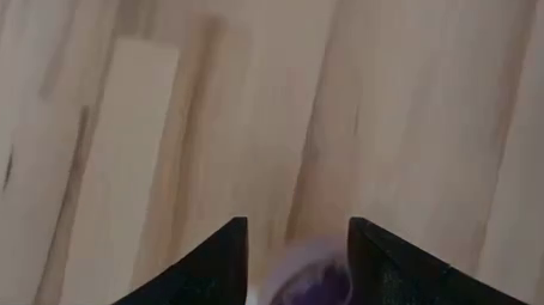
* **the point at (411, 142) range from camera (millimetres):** 265
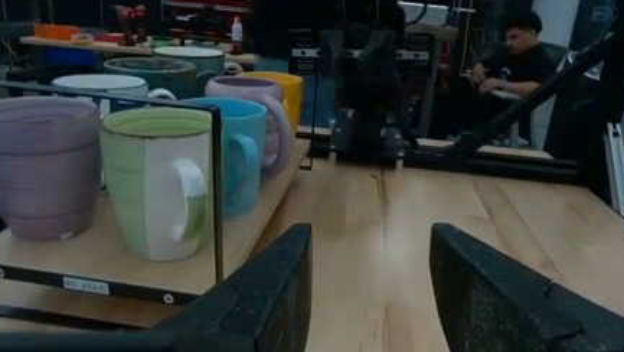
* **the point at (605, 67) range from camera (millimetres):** 656
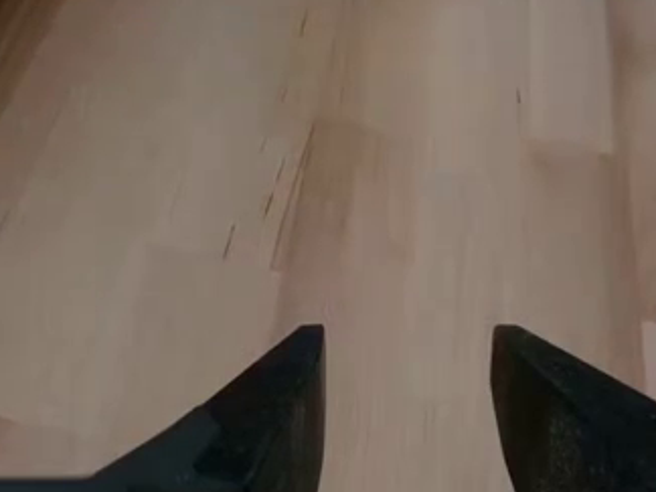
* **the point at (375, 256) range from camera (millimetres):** 241
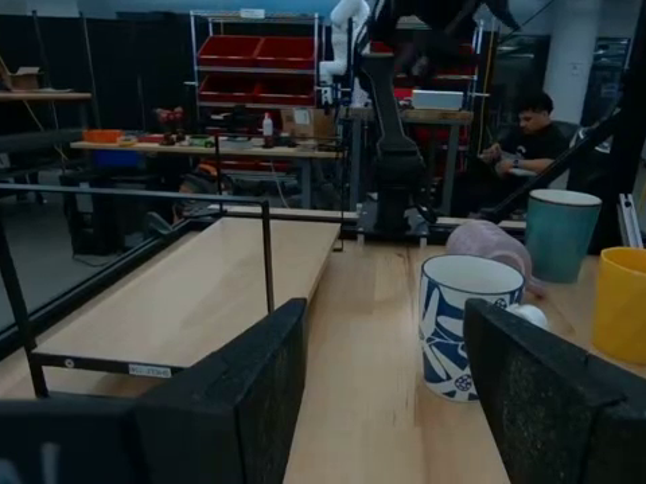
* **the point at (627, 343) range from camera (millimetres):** 410
